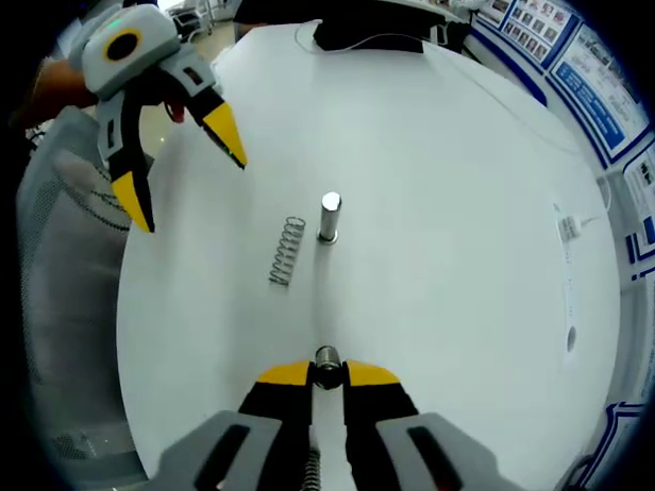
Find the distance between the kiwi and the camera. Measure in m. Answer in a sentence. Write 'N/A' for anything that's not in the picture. N/A
Estimate the camera's range to the point at (291, 224). Measure in m. Tell me briefly. Roughly 0.182 m.
The point at (444, 201) — depth (m)? Tell me briefly. Somewhere near 0.199 m.
